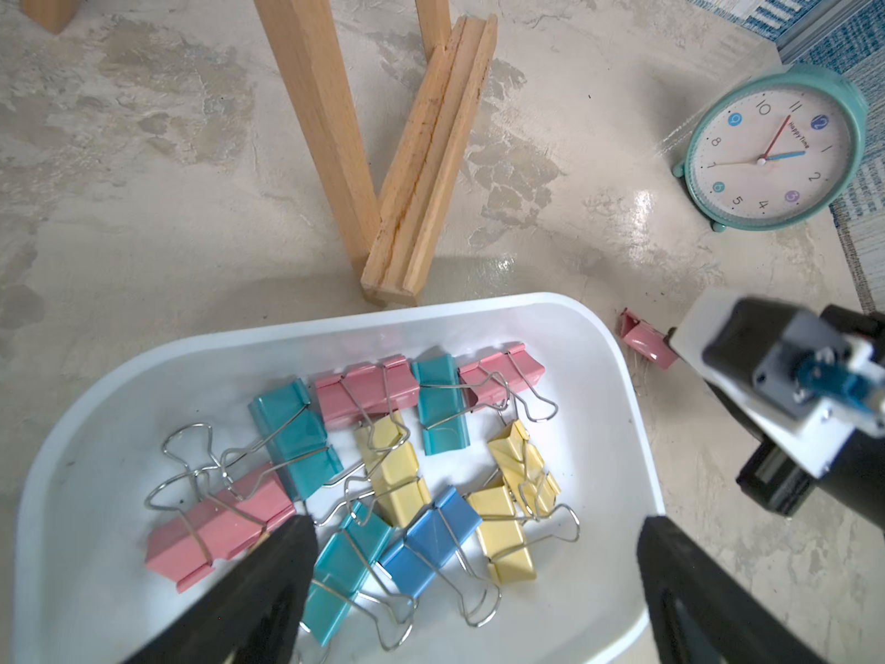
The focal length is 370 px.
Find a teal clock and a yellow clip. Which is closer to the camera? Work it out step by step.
Teal clock: pixel (777, 144), depth ≈ 30.8 cm
Yellow clip: pixel (516, 455), depth ≈ 21.9 cm
Depths: 21.9 < 30.8
Closer to the camera: yellow clip
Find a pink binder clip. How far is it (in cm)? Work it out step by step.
Position in the image: (375, 390)
Endpoints: (320, 405), (413, 377)
Apparent span = √((413 − 320)² + (405 − 377)²) = 97 px
True span ≈ 4.8 cm
Distance from the camera = focal length × true span ÷ apparent span = 370 × 4.8 ÷ 97 = 18.3 cm
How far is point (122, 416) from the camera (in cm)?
13.8
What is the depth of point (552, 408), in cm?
25.5
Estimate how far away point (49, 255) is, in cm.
17.0
